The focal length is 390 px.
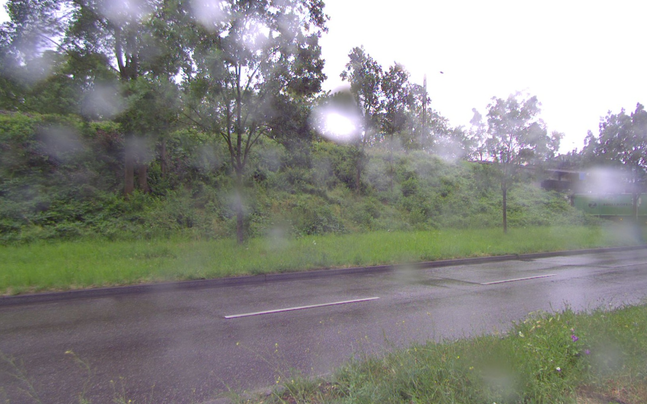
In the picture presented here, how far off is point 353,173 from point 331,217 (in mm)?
6463

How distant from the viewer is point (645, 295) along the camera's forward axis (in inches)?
241

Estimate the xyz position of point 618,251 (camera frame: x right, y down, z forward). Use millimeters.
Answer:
(14540, 2328, 19349)

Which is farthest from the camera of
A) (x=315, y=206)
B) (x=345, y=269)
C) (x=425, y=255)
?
(x=315, y=206)

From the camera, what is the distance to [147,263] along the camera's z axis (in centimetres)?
909

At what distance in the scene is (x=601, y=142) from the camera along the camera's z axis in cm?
2900

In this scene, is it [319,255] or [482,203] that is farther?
[482,203]

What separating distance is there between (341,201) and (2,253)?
1515cm

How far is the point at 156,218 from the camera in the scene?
49.8 feet

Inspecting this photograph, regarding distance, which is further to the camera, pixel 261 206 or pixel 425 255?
pixel 261 206

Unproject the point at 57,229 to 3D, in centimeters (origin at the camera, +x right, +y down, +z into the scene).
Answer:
(-885, 89, 1317)

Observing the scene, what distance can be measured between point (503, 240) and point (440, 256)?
203 inches

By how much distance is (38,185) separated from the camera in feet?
51.0

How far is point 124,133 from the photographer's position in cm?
1709

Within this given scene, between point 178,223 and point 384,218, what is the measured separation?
10.6 m

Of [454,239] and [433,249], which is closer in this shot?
[433,249]

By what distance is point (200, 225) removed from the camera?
52.3 ft

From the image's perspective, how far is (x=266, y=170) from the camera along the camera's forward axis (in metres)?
22.0

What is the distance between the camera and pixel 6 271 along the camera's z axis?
780 centimetres

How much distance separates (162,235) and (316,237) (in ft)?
18.6

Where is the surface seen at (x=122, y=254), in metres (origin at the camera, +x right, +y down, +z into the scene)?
(-5.66, 1.42, 11.14)

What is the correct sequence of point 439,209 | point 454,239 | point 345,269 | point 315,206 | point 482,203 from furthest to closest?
1. point 482,203
2. point 439,209
3. point 315,206
4. point 454,239
5. point 345,269

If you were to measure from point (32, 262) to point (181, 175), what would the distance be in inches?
406
